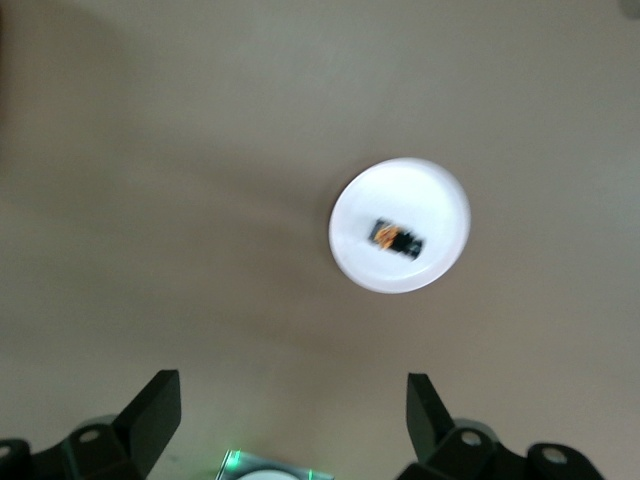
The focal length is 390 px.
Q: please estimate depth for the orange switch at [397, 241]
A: 53.0cm
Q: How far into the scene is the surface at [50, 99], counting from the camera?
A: 46.8cm
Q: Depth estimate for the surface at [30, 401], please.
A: 60.3cm
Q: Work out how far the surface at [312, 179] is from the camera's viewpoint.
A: 51.0cm
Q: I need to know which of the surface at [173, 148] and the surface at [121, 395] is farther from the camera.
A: the surface at [121, 395]
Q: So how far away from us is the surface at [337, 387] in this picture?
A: 61.5cm
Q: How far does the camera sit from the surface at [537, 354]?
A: 60.8cm
